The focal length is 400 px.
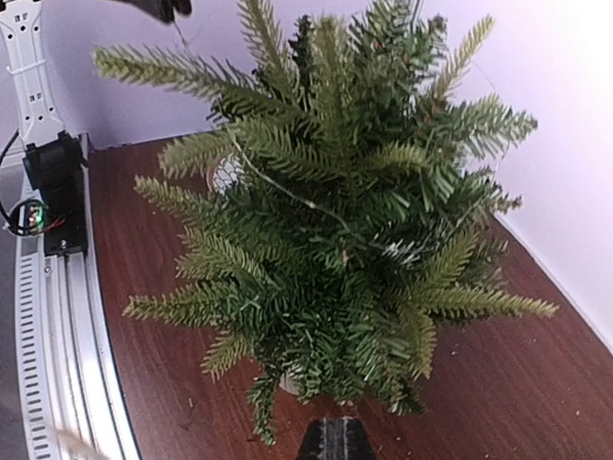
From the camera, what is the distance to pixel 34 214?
545 millimetres

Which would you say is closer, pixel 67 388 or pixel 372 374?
pixel 372 374

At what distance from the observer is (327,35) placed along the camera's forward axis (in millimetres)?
133

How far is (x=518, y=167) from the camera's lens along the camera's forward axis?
2.279 ft

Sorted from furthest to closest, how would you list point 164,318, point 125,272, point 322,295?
point 125,272
point 322,295
point 164,318

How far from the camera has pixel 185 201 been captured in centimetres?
24.7

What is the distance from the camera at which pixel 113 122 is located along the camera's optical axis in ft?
2.39

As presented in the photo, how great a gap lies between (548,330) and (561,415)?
15.2 centimetres

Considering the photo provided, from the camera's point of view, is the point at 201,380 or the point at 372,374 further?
the point at 201,380

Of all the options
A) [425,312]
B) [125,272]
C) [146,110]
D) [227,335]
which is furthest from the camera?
[146,110]

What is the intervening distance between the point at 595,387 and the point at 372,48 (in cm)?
61.1

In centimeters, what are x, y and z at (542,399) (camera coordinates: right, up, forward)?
(33.3, -24.3, 46.3)

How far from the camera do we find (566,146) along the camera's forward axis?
1.930 ft

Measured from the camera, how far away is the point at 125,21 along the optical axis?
600 millimetres

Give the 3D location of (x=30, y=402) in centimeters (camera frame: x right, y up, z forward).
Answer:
(-32.3, -20.0, 35.8)

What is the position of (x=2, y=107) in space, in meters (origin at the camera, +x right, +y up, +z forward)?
(-0.567, 0.222, 0.571)

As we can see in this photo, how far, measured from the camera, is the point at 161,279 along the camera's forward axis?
51.8 centimetres

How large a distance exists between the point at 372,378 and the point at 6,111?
30.10 inches

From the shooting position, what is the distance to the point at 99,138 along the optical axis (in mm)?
735

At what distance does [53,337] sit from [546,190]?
82.1cm

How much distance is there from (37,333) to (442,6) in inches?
37.70

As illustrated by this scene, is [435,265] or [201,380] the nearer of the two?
[435,265]

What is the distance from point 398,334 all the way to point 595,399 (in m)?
0.50
